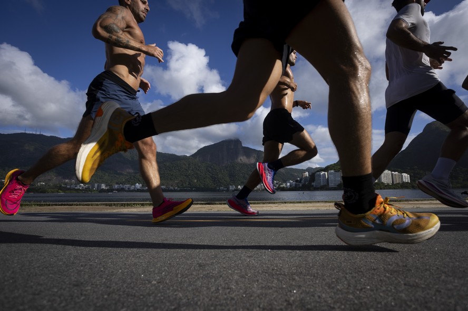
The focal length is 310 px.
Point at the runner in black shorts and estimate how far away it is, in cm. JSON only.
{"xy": [277, 139], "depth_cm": 244.2}
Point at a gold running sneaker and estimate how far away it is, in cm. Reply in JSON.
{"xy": [385, 225], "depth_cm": 102.0}
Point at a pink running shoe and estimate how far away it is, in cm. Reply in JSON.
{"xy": [170, 209], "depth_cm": 176.5}
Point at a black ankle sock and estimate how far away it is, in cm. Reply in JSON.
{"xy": [359, 193], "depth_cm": 102.8}
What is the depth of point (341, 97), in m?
1.024
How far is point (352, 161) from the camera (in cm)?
101.8
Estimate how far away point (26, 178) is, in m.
1.803
